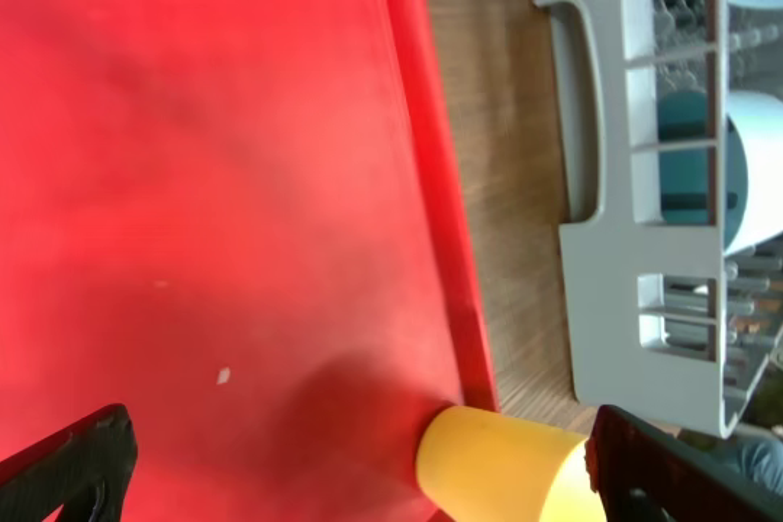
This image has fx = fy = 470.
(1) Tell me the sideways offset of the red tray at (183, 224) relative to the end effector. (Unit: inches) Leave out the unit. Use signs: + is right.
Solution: -3
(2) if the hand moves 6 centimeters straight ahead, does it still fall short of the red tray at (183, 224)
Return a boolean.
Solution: true
